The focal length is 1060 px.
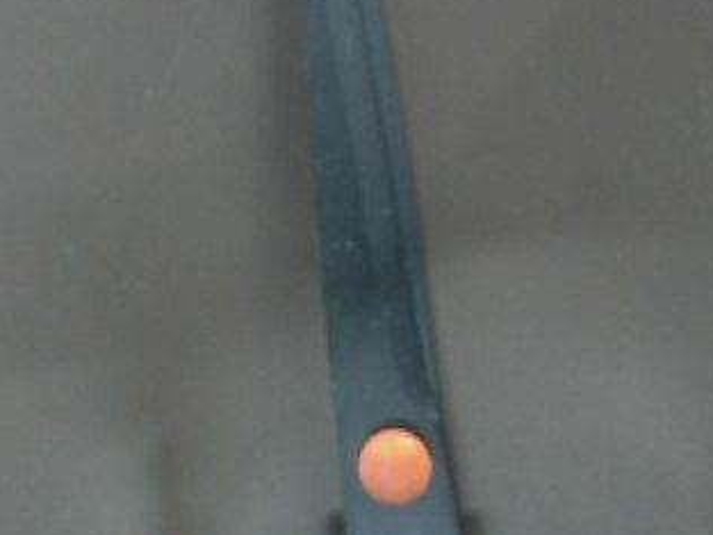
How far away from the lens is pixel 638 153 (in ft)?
0.466

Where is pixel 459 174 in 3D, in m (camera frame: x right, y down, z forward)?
(0.014, -0.013, 0.144)

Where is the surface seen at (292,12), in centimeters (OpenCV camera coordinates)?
(-0.9, -3.4, 14.0)

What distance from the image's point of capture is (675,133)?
0.463 feet

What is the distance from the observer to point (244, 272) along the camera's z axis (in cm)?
14.8

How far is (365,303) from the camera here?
145 millimetres

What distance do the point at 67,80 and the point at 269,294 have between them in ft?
0.132

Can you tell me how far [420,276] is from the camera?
14.5 centimetres

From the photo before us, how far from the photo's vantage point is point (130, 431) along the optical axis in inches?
6.03

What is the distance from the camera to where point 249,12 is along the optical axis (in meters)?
0.140

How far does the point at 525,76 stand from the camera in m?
0.141

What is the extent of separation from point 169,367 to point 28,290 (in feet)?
0.074

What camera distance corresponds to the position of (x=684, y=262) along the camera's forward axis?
0.145 m

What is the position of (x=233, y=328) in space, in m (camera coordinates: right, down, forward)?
(-0.017, 0.009, 0.149)

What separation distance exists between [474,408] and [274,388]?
0.028 m

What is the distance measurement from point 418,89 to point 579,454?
5.6cm

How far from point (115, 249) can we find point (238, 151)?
0.87 inches
